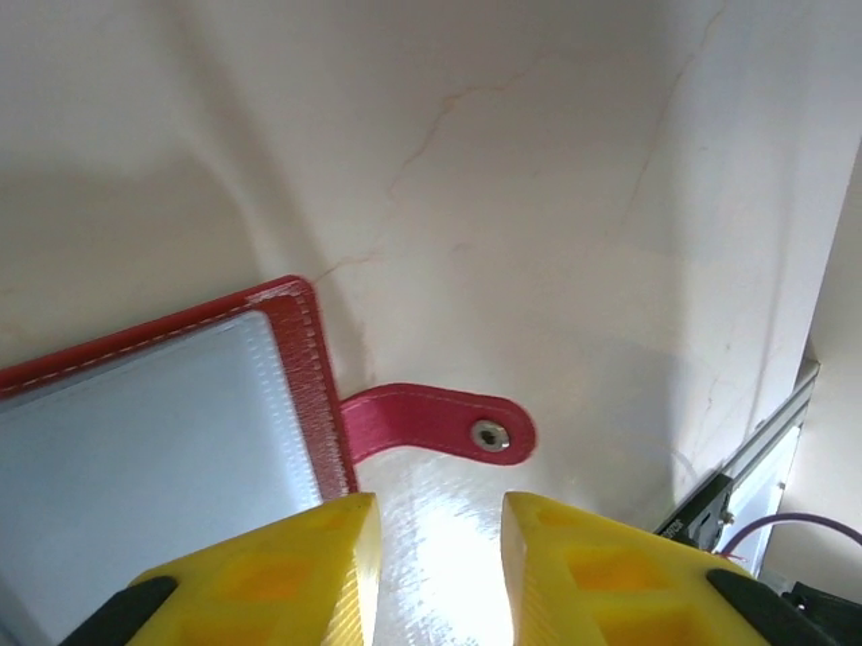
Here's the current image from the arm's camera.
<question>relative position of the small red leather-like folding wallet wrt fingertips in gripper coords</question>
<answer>5 cm left, then 1 cm up, then 1 cm forward.</answer>
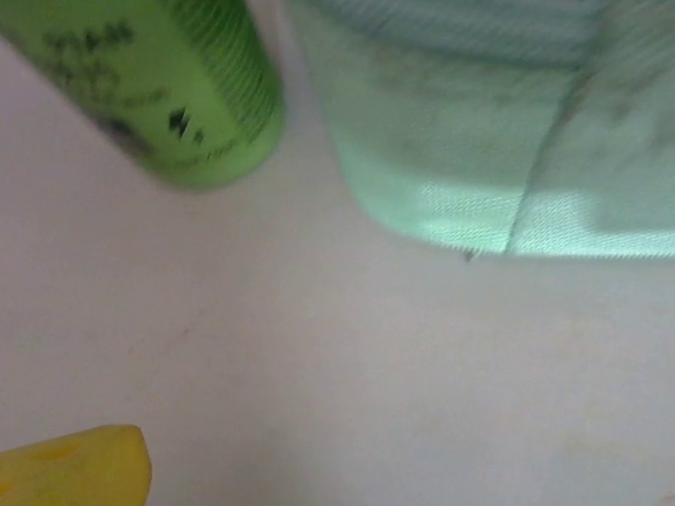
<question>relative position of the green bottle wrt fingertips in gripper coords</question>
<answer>5 cm left, then 7 cm up, then 4 cm forward.</answer>
